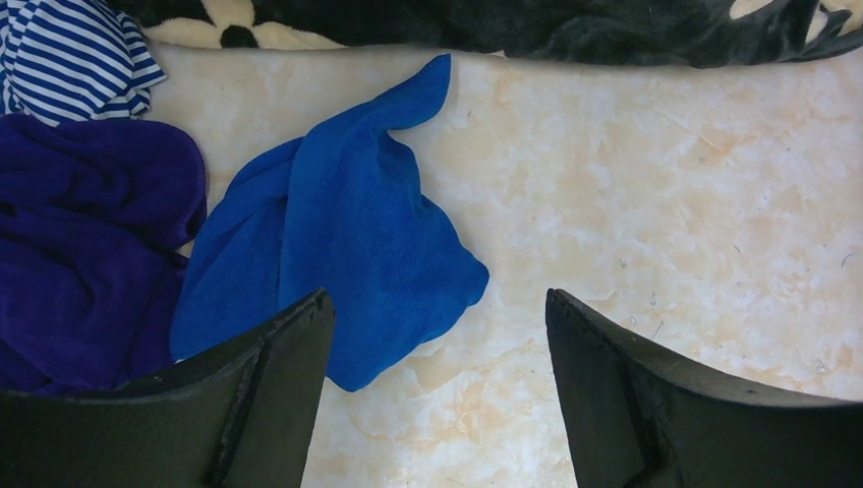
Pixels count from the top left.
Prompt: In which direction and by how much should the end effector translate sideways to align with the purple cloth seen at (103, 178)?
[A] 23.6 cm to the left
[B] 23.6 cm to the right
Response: A

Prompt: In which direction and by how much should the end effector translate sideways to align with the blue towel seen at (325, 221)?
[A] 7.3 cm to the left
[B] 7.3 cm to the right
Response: A

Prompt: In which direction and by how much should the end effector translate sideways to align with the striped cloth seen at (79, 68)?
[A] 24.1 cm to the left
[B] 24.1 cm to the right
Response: A

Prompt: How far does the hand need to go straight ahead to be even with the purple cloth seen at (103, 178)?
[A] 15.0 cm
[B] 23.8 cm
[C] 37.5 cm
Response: A

